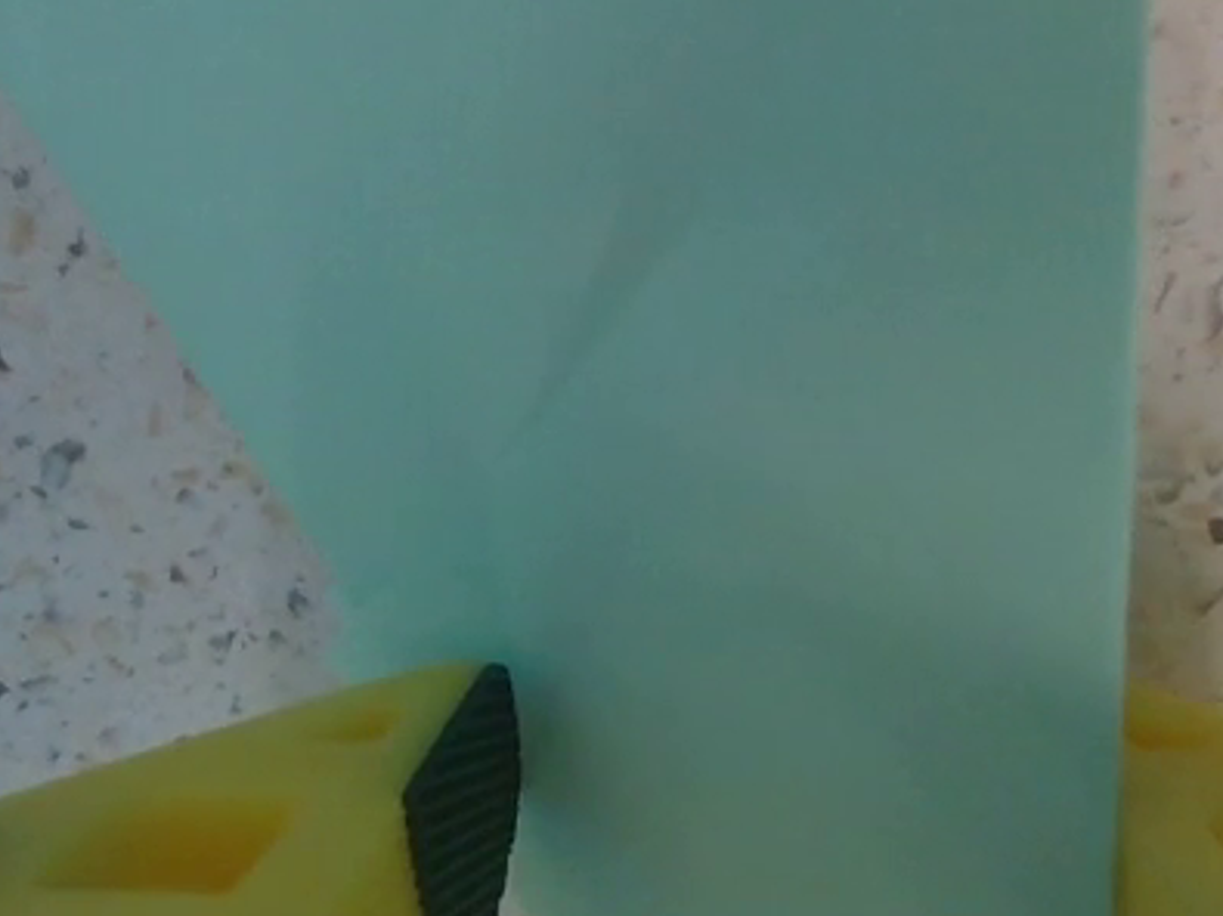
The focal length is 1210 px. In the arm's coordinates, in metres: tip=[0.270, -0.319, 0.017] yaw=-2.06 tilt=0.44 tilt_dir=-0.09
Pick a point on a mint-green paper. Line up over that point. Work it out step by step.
Mint-green paper: at (571, 17)
Going straight down, the gripper lands at: (768, 694)
Gap right in the picture ≈ -0.016 m
Gap up in the picture ≈ 0.055 m
Picture right, in the arm's axes = (cos(yaw), sin(yaw)) = (cos(-2.06), sin(-2.06)) = (-0.470, -0.883)
Picture up, in the arm's axes = (-sin(yaw), cos(yaw)) = (0.883, -0.470)
Move = gap right × picture right + gap up × picture up = -0.016 × (-0.470, -0.883) + 0.055 × (0.883, -0.470) = (0.056, -0.012) m
Goal = tip + move = (0.270, -0.319) + (0.056, -0.012) = (0.326, -0.331) m
Distance to move = √(0.056² + (-0.012)²) = 0.057 m
Lined up to begin with (within 0.02 m)? 0.057 ≥ 0.02, so no
